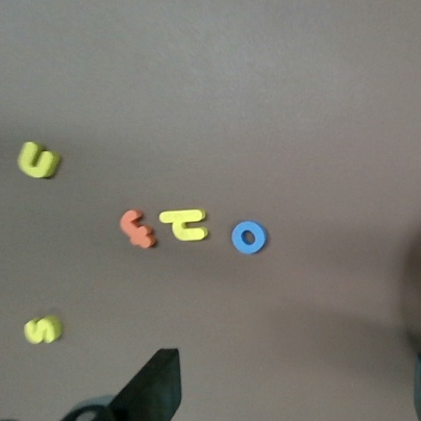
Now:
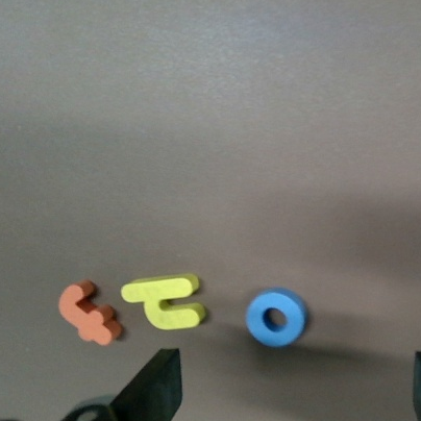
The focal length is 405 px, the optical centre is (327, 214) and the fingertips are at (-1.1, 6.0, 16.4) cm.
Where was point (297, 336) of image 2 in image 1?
[260, 248]
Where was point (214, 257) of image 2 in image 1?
[216, 200]
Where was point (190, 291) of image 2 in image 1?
[200, 218]
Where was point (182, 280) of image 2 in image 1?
[196, 211]
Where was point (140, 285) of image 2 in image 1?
[171, 212]
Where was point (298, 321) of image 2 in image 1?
[261, 239]
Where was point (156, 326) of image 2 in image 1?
[178, 238]
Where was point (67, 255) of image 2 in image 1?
[126, 194]
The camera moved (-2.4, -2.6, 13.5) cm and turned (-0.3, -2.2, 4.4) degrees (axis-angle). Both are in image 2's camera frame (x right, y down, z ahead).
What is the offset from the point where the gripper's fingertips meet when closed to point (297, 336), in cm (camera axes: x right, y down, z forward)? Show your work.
In image 1: (260, 248)
Lens distortion: small
Corrected for the turn = (260, 248) rotated by (0.3, 2.2, -4.4) degrees = (279, 250)
Disparity in y = 250 - 336 = -86 px
Pixels from centre = 250 - 214 = 36 px
Depth = (focal length × move down - pixels from centre × move ahead) / disparity = (405 × (-2.6) - 36 × 13.5) / (-86) = (-1053 - 486) / (-86) = -1539 / (-86) = 17.9 cm
Right of the camera = (x - centre x) × depth / focal length = (297 - 327) × 17.9 / 405 = -1.3 cm
Down from the camera = (y - centre y) × depth / focal length = (336 - 214) × 17.9 / 405 = 5.4 cm
Offset = (right, down, depth) - fingertips = (-1.3, 5.4, 17.9) - (-1.1, 6.0, 16.4) = (-0.2, -0.6, 1.5) cm
Between the fingers? no
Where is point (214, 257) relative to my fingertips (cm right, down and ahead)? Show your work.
In image 1: (216, 200)
Lens distortion: small
Corrected for the turn = (216, 200) rotated by (0.3, 2.2, -4.4) degrees = (232, 206)
Disparity in y = 206 - 257 = -51 px
Pixels from centre = 206 - 214 = -8 px
Depth = (focal length × move down - pixels from centre × move ahead) / disparity = (405 × (-2.6) - (-8) × 13.5) / (-51) = (-1053 - (-108)) / (-51) = -945 / (-51) = 18.5 cm
Right of the camera = (x - centre x) × depth / focal length = (214 - 327) × 18.5 / 405 = -5.2 cm
Down from the camera = (y - centre y) × depth / focal length = (257 - 214) × 18.5 / 405 = 2.0 cm
Offset = (right, down, depth) - fingertips = (-5.2, 2.0, 18.5) - (-1.1, 6.0, 16.4) = (-4.1, -4.0, 2.1) cm
Between the fingers? no
